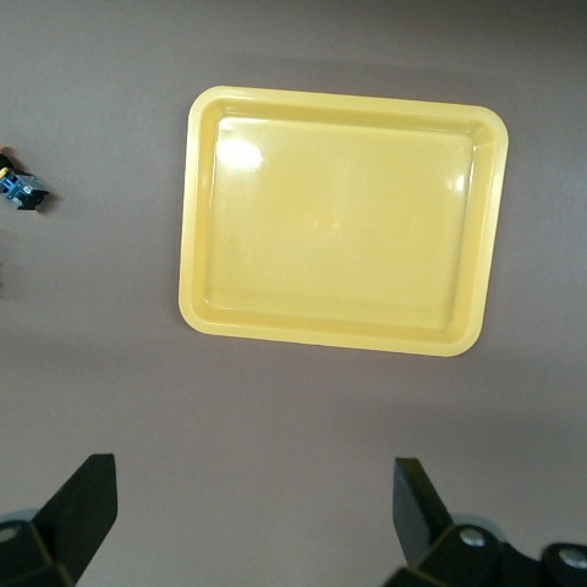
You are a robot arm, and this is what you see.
Query: Determine whether the yellow tray is narrower than 60 cm. Write 1 for yes and 0 for no.
Result: 1
Query: Camera distance of the yellow tray, in cm? Round it.
Result: Roughly 53 cm
